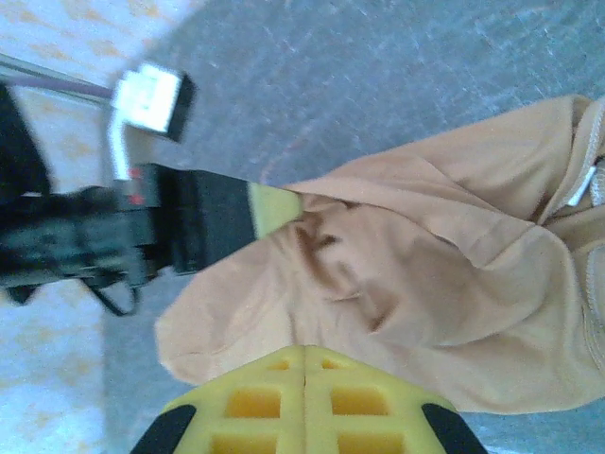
Which is further into the scene, the small white label at (x=582, y=190) or pixel (x=86, y=114)?
[A] pixel (x=86, y=114)
[B] the small white label at (x=582, y=190)
A
Which of pixel (x=566, y=220) or pixel (x=213, y=64) is the shorter distance from the camera?
[A] pixel (x=213, y=64)
[B] pixel (x=566, y=220)
B
Which is at less depth: pixel (x=251, y=273) or pixel (x=322, y=247)?
[A] pixel (x=251, y=273)
[B] pixel (x=322, y=247)
B
How far away from the viewer does pixel (x=443, y=182) sit?
[A] 17 inches
[B] 10 inches
[C] 6 inches
B
What's the length of the vector from pixel (x=86, y=114) to the small white label at (x=582, y=190)?
[A] 33 inches
[B] 65 inches
A
What distance separates pixel (x=451, y=298) from the camera?
[A] 16 inches
[B] 27 inches
[C] 10 inches
[D] 46 inches
C
Pixel (x=322, y=247) and pixel (x=251, y=273): distance?
[A] 15 inches
[B] 4 inches
[C] 9 inches
[D] 6 inches
D
